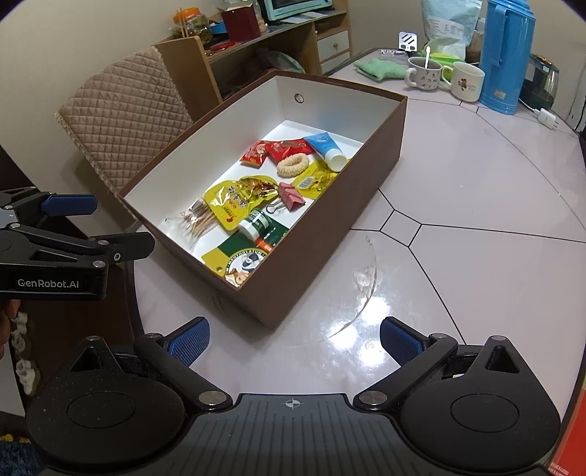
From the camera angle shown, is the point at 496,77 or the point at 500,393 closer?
the point at 500,393

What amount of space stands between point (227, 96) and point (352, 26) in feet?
2.610

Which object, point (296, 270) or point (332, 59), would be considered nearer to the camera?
point (296, 270)

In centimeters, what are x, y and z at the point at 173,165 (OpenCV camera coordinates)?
(-17.3, -12.9, 35.7)

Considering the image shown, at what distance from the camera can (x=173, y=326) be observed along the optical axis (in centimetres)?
32.7

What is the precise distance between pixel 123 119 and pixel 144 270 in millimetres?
698

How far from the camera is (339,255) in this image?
343 mm

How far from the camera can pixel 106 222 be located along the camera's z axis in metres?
1.105

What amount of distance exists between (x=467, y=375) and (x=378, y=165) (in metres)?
0.320

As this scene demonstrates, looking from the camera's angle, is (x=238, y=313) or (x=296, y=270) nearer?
(x=296, y=270)

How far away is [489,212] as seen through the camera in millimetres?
337

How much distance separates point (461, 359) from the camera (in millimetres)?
77

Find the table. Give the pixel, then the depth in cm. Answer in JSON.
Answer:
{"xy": [476, 205], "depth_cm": 34.6}

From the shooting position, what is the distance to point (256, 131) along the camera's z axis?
461mm

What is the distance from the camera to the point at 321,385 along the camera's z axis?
0.881ft

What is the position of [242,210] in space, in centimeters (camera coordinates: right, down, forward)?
(-7.1, -6.1, 38.2)

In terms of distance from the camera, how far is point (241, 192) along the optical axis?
1.262ft

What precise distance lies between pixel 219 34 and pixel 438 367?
1.327 metres
